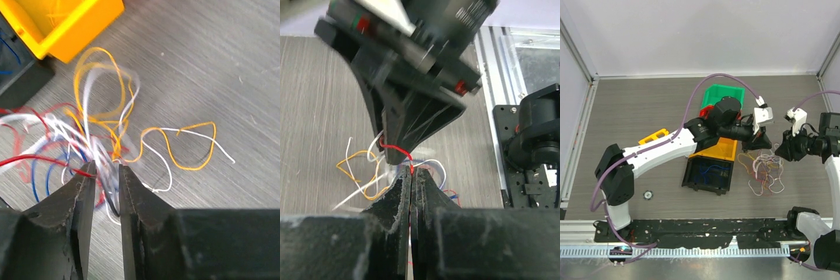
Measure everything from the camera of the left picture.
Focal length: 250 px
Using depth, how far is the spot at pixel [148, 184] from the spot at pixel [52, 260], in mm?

270

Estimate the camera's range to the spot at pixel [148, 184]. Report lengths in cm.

32.1

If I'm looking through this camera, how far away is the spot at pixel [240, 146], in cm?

30.9

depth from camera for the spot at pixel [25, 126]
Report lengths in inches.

13.2

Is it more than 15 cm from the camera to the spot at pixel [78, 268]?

no

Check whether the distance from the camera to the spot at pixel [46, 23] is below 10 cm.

no

